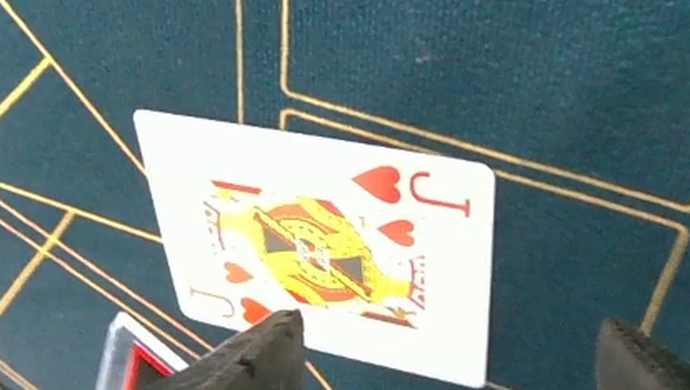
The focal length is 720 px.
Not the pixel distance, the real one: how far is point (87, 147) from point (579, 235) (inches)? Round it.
5
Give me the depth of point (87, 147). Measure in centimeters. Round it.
19
